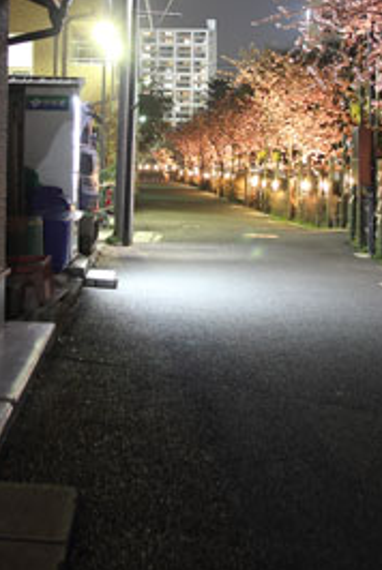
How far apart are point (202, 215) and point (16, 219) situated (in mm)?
24339

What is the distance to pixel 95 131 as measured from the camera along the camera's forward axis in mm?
19239

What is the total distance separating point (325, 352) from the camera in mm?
8789

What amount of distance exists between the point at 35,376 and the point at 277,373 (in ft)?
7.29

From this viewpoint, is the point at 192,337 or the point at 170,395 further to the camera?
the point at 192,337

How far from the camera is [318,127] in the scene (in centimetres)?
3229

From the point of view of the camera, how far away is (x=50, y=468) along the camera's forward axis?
5.24 meters

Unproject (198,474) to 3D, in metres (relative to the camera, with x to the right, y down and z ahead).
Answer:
(0.04, 1.13, 5.19)

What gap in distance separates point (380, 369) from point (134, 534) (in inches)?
169

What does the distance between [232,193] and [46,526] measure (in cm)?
5314

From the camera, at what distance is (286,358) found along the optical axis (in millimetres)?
8415

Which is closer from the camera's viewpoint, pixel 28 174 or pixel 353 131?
pixel 28 174

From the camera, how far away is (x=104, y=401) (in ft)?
22.2

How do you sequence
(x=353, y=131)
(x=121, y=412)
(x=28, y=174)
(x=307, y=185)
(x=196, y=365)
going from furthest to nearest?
(x=307, y=185)
(x=353, y=131)
(x=28, y=174)
(x=196, y=365)
(x=121, y=412)

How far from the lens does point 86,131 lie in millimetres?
16555

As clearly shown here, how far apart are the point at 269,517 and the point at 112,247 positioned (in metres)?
15.2

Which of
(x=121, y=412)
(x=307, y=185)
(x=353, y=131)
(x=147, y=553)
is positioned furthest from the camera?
(x=307, y=185)

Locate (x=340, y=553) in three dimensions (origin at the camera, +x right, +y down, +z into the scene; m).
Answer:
(0.71, 1.26, 4.14)

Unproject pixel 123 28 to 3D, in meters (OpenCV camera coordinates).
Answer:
(-1.55, -5.85, 17.82)

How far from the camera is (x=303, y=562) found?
4049 millimetres

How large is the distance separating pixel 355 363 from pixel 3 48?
4686 millimetres

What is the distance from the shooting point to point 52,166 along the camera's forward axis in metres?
14.0

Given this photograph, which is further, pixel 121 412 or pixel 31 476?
pixel 121 412
